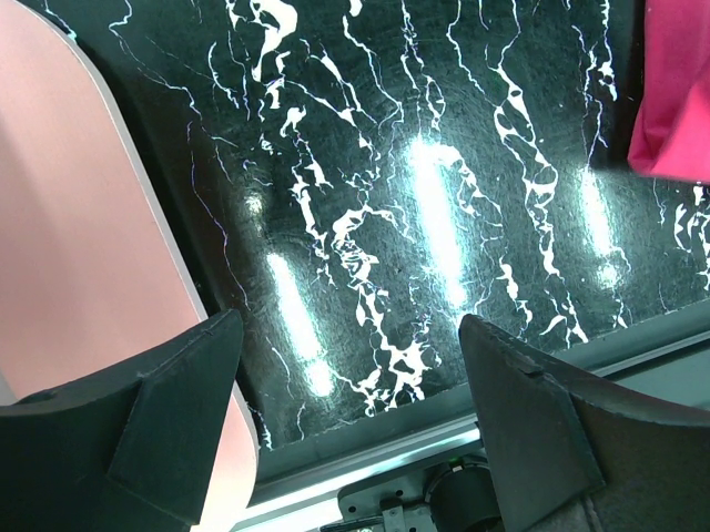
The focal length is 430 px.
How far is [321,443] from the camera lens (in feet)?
1.150

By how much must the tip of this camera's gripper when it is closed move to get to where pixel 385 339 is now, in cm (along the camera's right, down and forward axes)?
(2.4, 3.3, 17.5)

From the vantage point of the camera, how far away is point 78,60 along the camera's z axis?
23.5cm

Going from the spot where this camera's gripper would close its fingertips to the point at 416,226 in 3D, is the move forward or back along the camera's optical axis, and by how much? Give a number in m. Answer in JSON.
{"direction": "forward", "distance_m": 0.157}

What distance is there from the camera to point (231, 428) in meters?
0.298

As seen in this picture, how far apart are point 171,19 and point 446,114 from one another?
0.182 m

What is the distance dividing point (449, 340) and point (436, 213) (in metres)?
0.098

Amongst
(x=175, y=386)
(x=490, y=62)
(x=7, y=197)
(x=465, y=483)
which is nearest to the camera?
(x=175, y=386)

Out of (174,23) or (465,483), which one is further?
(465,483)

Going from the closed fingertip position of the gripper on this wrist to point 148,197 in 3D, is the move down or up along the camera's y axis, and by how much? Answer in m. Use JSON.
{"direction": "up", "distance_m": 0.063}

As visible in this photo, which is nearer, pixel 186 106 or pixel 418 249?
pixel 186 106

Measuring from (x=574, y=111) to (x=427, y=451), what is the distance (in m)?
0.283

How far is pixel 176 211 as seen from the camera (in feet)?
0.941

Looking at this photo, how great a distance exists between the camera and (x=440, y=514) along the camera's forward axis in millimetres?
313

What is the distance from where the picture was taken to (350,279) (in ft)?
1.018

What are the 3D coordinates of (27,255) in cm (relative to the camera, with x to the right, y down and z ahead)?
(-19.7, -0.9, 25.5)

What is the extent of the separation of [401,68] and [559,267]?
0.185m

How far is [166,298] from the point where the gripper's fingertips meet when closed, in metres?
0.169

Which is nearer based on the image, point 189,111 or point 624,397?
point 624,397

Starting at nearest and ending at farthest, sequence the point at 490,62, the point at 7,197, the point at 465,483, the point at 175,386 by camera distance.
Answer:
the point at 175,386 < the point at 7,197 < the point at 490,62 < the point at 465,483

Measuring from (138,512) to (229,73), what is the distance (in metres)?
0.258

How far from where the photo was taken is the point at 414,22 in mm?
275

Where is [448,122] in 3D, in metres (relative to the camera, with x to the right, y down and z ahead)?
(0.062, -0.100, 0.292)

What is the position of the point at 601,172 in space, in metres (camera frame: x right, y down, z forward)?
(0.178, -0.071, 0.311)

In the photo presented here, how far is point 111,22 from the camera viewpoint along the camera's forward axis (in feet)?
0.845

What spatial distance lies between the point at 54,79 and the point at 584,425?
0.292m

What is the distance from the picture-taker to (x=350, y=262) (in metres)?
0.307
